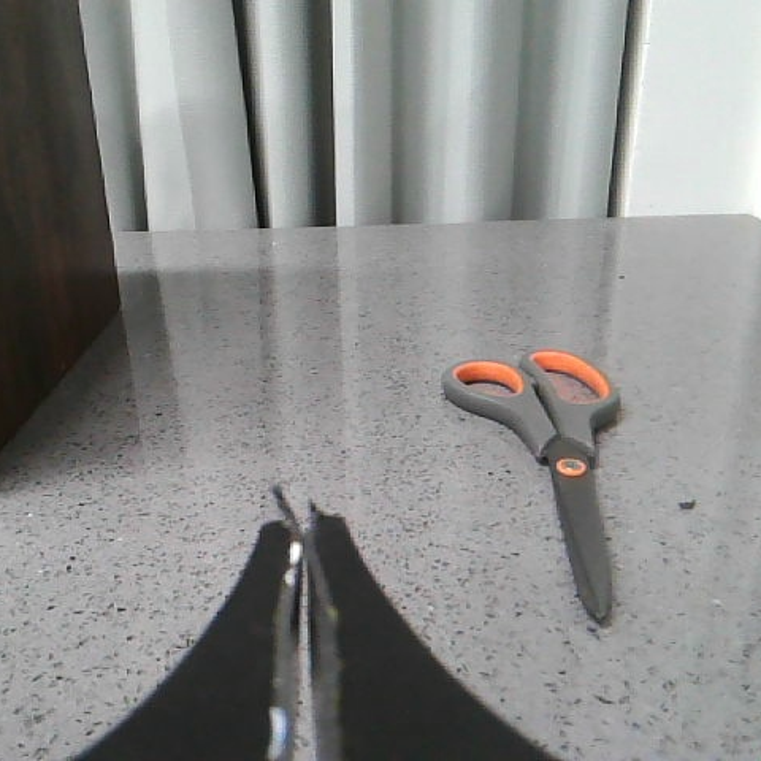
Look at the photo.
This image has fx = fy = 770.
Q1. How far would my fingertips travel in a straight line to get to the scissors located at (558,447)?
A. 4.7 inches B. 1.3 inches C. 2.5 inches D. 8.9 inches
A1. D. 8.9 inches

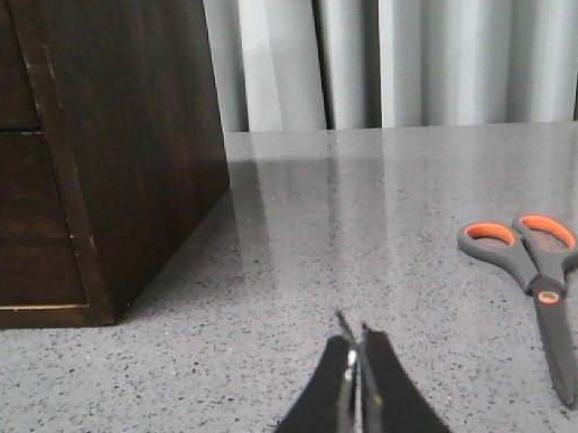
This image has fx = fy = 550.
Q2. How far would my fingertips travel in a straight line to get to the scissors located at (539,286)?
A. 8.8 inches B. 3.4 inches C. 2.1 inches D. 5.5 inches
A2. A. 8.8 inches

